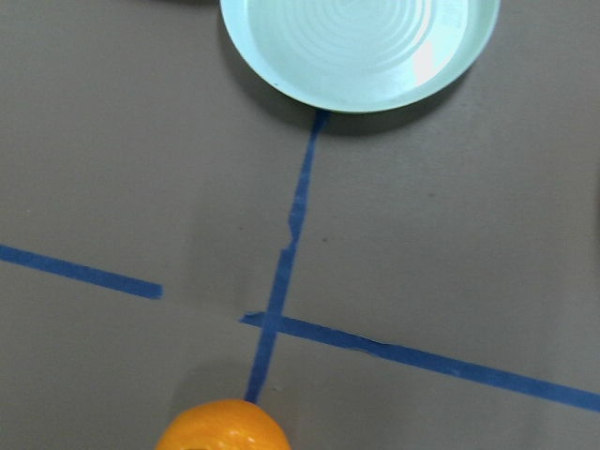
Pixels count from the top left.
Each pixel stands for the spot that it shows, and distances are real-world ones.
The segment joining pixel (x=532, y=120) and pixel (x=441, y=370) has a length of 0.161 meters.
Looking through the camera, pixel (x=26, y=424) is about 0.246 meters away.
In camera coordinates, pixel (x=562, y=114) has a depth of 0.266 meters.
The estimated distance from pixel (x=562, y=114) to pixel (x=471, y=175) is 0.070 meters.
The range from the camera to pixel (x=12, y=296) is 0.257 meters.
